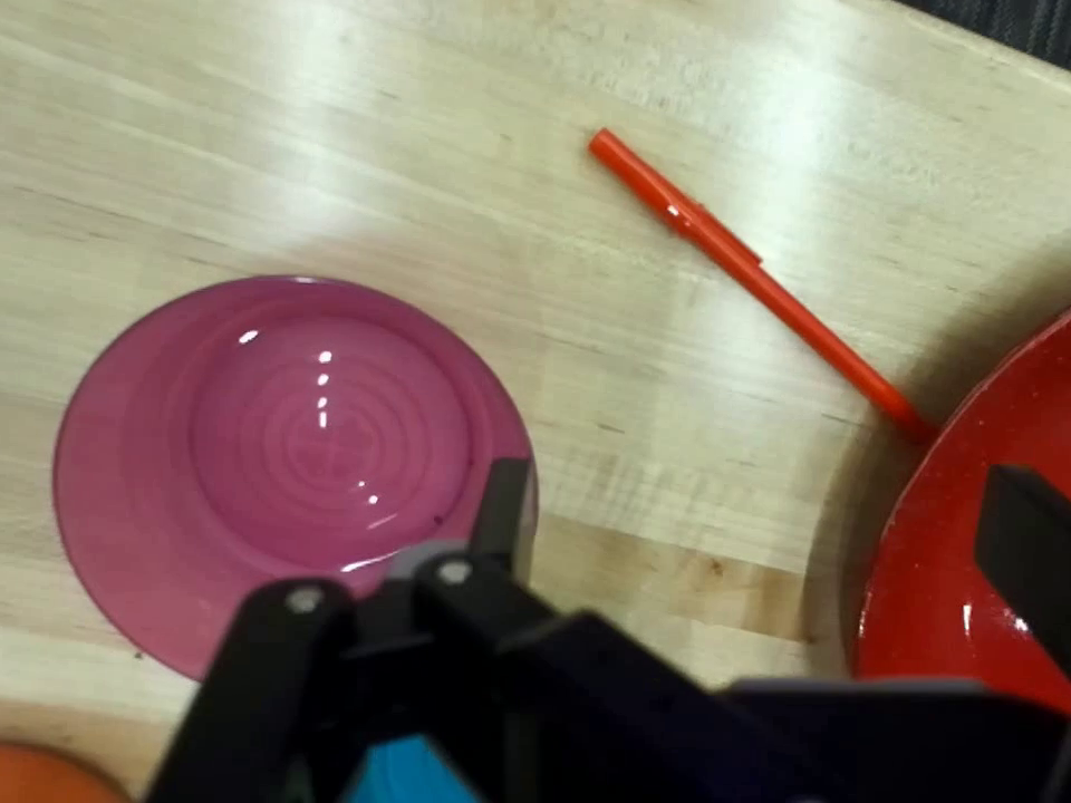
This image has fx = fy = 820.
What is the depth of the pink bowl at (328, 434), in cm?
24.4
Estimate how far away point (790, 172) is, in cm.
24.8
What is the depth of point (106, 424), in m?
0.239
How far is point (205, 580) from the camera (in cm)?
25.6
